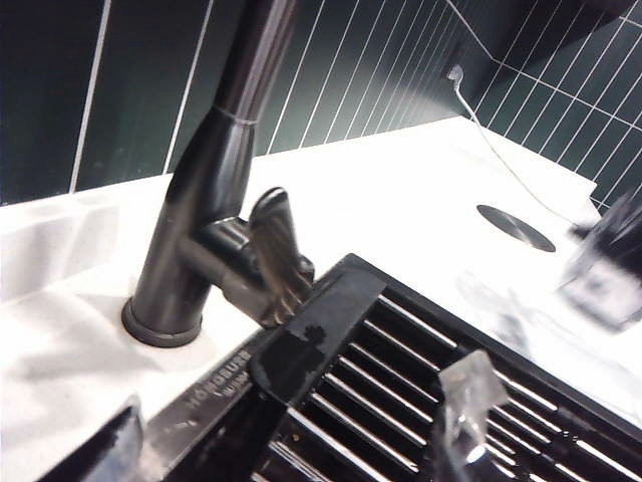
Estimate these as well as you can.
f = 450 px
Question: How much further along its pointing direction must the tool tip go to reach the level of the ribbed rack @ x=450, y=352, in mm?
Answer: 261 millimetres

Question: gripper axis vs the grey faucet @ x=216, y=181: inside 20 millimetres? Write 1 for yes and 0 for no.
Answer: 0

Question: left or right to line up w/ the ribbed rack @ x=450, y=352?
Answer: right

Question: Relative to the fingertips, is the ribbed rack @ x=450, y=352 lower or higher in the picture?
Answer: higher

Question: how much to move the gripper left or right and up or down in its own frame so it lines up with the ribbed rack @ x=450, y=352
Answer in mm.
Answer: right 121 millimetres, then down 219 millimetres

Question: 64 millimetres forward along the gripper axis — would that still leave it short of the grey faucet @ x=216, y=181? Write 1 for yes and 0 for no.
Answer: 1

